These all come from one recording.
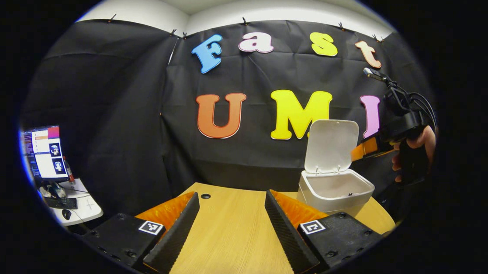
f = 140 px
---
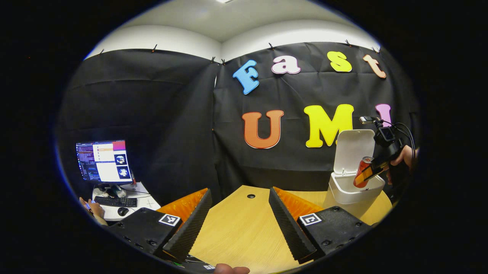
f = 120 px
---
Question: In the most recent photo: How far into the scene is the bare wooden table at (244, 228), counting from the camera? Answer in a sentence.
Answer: The bare wooden table at (244, 228) appears at a camera distance of 393 mm.

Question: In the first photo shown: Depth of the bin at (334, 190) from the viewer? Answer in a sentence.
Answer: The depth at the bin at (334, 190) is 379 mm.

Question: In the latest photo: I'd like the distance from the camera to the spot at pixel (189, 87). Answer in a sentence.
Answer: The spot at pixel (189, 87) has a depth from the camera of 760 mm.

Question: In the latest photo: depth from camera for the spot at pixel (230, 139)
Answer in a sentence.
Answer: The depth at the spot at pixel (230, 139) is 897 mm.

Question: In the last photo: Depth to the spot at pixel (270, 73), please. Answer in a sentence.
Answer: Measured from the camera, the spot at pixel (270, 73) is 759 mm away.

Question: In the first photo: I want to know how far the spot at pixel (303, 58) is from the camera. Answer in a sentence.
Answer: The depth at the spot at pixel (303, 58) is 639 mm.

